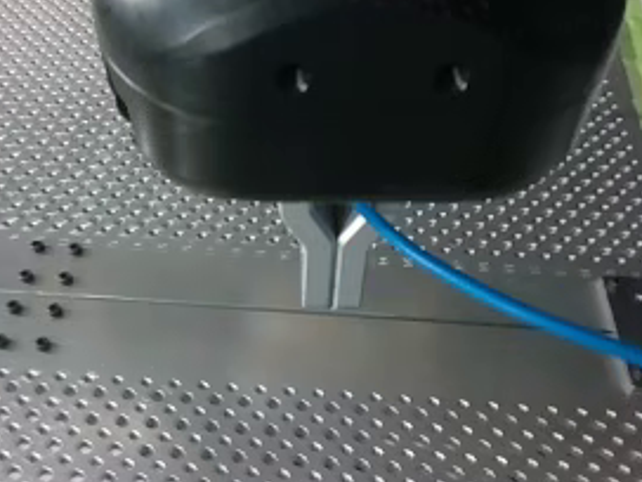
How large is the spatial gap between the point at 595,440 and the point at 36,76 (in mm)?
596

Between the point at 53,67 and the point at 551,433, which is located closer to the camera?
the point at 551,433

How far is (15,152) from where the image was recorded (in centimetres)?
63.4

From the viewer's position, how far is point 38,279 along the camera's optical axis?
54.2 cm

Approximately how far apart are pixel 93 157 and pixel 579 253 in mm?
425

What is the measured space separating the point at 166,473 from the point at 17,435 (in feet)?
0.336

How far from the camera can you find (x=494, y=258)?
58.8 cm

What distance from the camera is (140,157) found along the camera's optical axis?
0.644m

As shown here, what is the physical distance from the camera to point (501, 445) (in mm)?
479

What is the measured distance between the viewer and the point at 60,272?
1.797ft

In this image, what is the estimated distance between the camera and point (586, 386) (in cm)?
51.5

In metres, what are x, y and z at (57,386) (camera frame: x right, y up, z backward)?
(-0.181, -0.100, -0.483)

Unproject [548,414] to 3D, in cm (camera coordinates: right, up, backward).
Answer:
(15.5, -11.8, -49.8)

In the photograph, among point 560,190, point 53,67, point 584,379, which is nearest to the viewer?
point 584,379

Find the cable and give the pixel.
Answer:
[527, 315]

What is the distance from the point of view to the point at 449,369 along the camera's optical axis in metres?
0.516

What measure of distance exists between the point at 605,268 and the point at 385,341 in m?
0.197

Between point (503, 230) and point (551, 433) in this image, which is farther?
point (503, 230)
